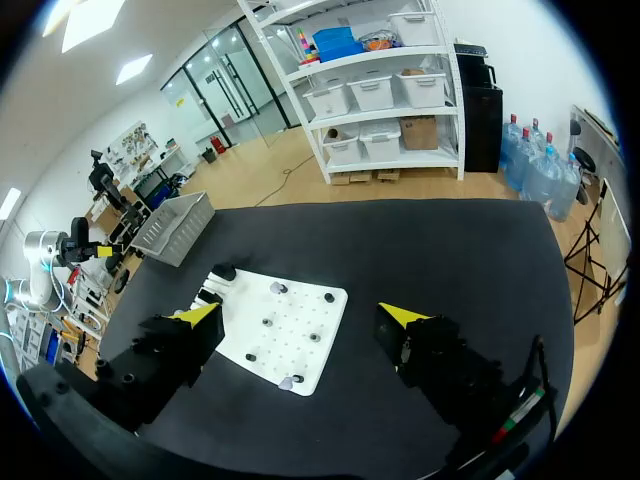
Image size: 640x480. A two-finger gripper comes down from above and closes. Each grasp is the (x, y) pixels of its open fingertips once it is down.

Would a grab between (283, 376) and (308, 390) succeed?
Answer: Yes

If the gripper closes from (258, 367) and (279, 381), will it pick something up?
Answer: No

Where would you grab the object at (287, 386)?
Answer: [[276, 377], [315, 392]]

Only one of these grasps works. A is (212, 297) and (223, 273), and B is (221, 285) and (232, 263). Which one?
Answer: B

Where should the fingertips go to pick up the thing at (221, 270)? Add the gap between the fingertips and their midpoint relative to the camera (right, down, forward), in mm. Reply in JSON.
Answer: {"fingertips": [[220, 287], [233, 261]], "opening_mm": 60, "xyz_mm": [-158, 81, 391]}

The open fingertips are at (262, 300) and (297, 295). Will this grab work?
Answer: No

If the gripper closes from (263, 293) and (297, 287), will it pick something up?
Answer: Yes

